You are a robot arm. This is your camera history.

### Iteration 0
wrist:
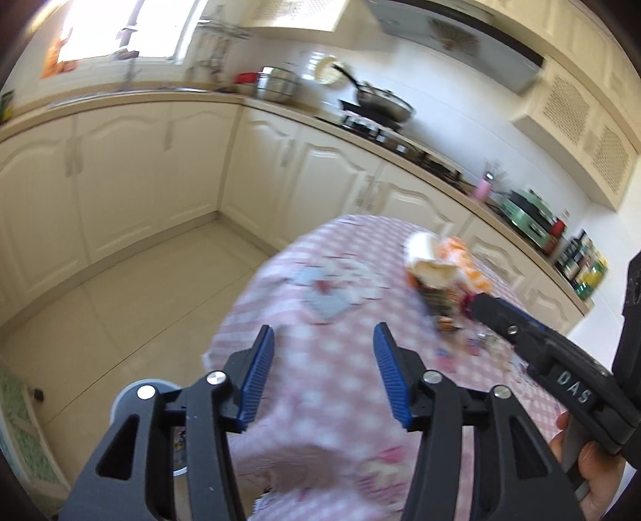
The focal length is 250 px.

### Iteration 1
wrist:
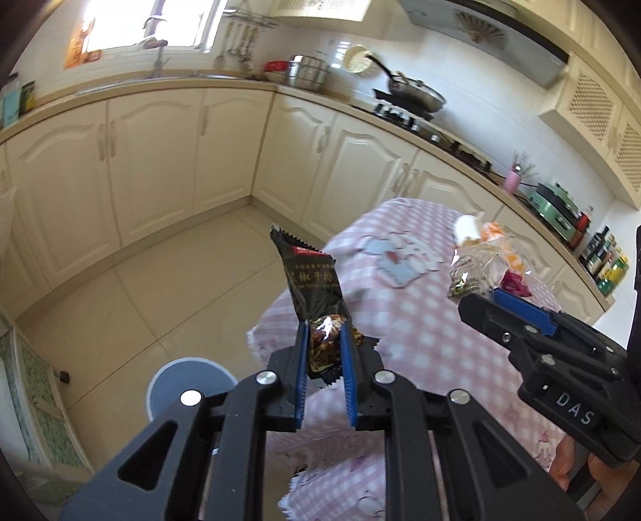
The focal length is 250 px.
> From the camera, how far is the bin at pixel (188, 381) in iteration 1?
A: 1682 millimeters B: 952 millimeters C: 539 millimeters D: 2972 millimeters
C
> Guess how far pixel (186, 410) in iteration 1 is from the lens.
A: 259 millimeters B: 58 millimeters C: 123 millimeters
B
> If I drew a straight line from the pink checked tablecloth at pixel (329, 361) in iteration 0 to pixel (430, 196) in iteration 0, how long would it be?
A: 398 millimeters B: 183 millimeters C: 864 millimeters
C
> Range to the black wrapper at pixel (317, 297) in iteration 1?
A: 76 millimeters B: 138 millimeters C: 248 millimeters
B
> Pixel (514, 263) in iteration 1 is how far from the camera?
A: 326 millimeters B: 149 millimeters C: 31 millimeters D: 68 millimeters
A
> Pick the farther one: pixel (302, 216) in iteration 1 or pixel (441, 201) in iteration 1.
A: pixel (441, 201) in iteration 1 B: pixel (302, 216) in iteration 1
B
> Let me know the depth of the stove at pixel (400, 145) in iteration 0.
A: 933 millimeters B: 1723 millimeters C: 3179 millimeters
A
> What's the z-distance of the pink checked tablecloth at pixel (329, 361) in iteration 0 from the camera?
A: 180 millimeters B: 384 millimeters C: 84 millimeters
A
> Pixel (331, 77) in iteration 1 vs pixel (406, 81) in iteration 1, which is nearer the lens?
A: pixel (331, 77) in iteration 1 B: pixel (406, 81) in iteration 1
B
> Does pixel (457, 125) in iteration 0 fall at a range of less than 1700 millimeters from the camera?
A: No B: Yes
B
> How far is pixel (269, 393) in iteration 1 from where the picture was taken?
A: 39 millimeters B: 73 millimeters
B
